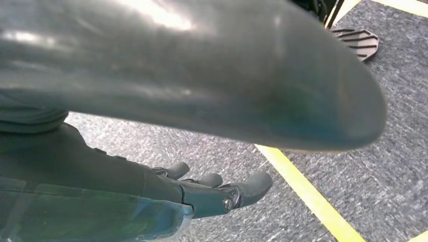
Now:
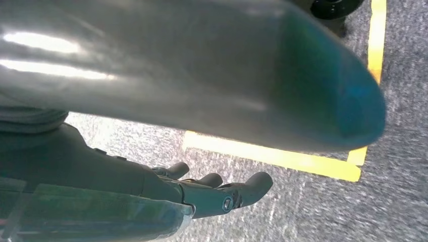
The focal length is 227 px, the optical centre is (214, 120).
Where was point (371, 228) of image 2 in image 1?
out of view
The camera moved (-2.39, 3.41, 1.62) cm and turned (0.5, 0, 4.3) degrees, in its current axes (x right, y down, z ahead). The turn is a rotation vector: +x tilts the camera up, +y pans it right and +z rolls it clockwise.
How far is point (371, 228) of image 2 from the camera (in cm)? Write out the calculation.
In image 1: out of view, so can't triangulate
Depth by eye ≈ 32.1 cm
